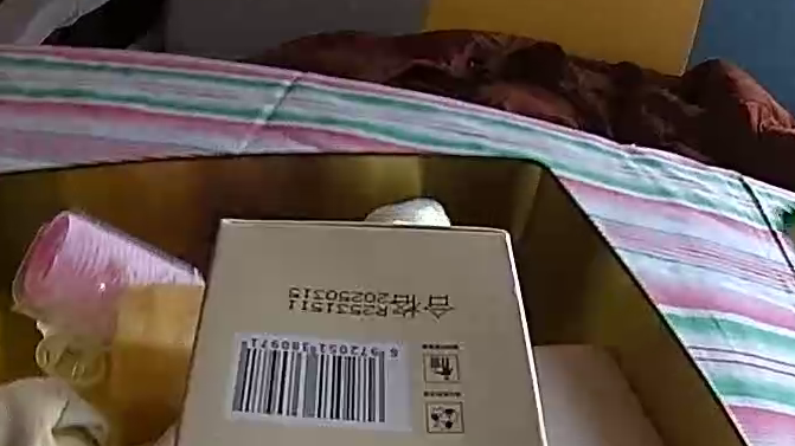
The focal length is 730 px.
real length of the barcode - 2.4 centimeters
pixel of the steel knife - not in the image
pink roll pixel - (101,260)
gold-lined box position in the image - (643,317)
